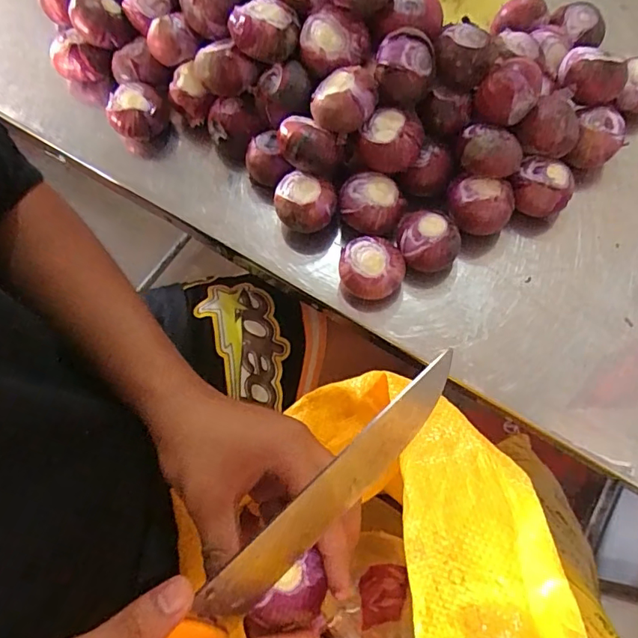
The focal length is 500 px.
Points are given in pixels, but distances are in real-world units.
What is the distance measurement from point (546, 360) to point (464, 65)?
245mm

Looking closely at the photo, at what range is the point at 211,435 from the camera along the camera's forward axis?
1.030 ft

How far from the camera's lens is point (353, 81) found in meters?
0.40

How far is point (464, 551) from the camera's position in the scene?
0.912 ft

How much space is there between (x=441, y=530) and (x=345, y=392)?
0.12 meters

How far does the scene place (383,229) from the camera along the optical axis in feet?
1.42

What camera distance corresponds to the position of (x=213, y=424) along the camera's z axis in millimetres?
318

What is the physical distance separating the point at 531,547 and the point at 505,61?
0.35 m

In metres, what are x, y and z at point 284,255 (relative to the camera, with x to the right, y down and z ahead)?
(-0.031, -0.057, 0.451)

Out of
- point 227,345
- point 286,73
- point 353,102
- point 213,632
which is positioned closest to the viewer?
point 213,632

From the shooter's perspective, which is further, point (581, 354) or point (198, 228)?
point (198, 228)

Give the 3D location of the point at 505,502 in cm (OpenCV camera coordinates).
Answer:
(10.5, 10.3, 28.2)

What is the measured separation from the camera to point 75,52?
1.629ft

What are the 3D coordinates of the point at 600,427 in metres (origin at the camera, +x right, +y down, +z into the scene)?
(0.212, 0.082, 0.378)

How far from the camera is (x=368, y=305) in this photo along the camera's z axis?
17.27 inches

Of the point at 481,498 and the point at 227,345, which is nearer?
the point at 481,498

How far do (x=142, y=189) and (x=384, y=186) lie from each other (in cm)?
23.2

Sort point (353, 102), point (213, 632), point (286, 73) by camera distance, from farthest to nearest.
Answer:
point (286, 73), point (353, 102), point (213, 632)

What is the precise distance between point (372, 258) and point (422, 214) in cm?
5.8

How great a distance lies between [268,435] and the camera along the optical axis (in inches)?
12.34

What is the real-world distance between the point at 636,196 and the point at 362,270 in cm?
27.6

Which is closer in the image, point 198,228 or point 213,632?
point 213,632

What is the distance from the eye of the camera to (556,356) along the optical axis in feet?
1.33
